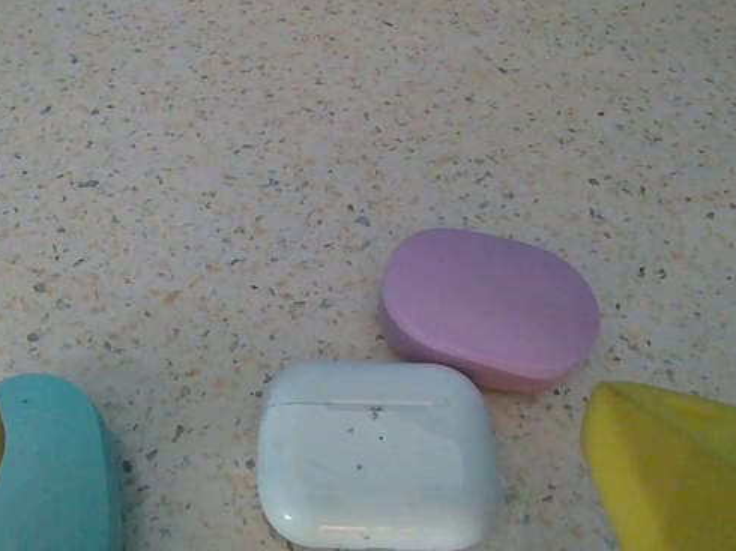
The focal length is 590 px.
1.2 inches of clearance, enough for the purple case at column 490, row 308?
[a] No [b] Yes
a
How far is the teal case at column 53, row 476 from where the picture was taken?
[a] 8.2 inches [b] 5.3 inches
b
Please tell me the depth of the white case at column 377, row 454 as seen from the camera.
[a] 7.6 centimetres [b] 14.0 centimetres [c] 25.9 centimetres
b
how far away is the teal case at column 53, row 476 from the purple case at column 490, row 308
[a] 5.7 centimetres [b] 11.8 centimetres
b
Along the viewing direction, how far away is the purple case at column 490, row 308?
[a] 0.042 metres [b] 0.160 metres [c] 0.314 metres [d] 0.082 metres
b
